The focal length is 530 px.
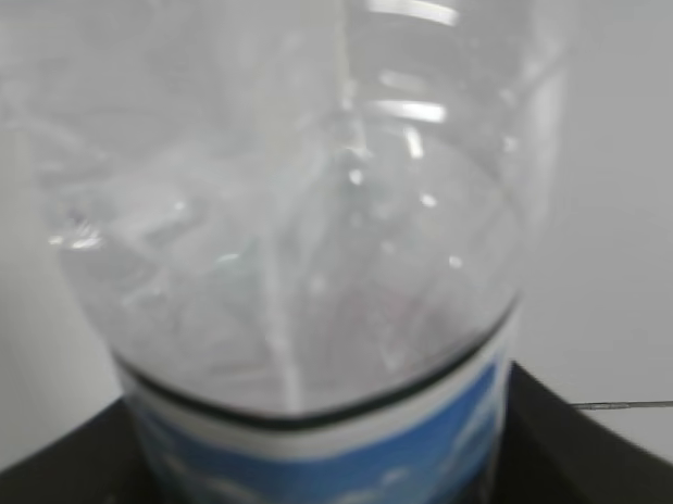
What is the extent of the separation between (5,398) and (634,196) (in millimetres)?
353

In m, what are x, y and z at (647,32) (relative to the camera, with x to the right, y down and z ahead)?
(0.203, -0.144, 0.346)

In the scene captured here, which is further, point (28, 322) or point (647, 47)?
point (647, 47)

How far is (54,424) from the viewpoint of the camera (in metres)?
0.18

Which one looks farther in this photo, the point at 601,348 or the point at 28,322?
the point at 601,348

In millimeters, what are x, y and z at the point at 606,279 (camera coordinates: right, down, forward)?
(174, 18, 347)

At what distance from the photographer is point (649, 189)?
34.4 centimetres

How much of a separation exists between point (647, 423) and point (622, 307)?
74mm

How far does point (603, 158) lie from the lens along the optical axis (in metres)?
0.35

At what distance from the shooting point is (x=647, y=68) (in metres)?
0.35

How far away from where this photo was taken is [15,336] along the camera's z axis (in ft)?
0.54

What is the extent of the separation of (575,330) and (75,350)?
0.29 metres

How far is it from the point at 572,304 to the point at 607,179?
0.277 feet

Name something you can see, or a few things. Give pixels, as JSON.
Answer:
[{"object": "bottle", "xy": [293, 210]}]

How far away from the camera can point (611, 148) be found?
1.142 feet

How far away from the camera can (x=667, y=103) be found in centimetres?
34.3

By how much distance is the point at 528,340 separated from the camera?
0.35m
